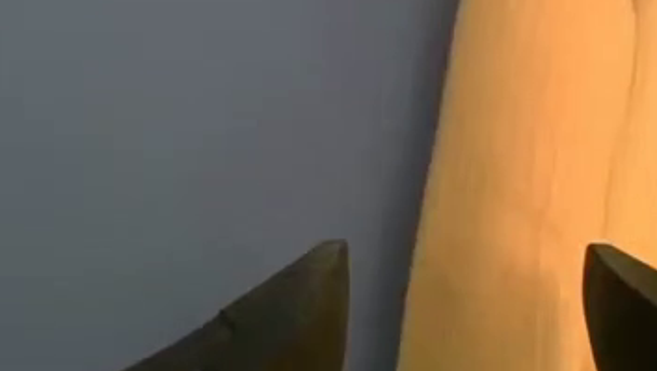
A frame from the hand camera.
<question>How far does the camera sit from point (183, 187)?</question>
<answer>6.0 inches</answer>
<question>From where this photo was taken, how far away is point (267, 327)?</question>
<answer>2.9 inches</answer>
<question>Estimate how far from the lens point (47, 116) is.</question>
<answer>5.9 inches</answer>
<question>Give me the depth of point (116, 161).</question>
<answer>5.9 inches</answer>
